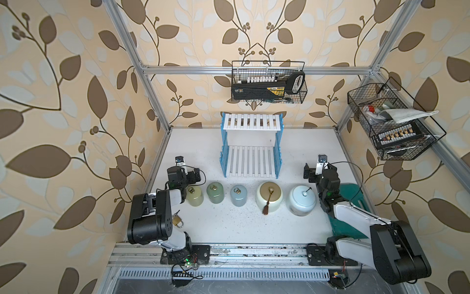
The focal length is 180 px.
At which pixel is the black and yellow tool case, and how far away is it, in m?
(294, 85), 0.884 m
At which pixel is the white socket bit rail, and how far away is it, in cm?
(250, 80), 84.5 cm
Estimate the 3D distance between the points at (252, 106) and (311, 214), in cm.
69.3
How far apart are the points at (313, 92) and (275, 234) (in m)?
0.798
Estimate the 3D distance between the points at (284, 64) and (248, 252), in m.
0.904
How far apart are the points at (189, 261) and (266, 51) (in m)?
0.997
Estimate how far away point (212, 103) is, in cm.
112.1
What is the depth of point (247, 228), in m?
0.831
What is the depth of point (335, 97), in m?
1.084
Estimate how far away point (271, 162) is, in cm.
103.0
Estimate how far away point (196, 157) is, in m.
1.089
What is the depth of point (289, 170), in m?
1.001
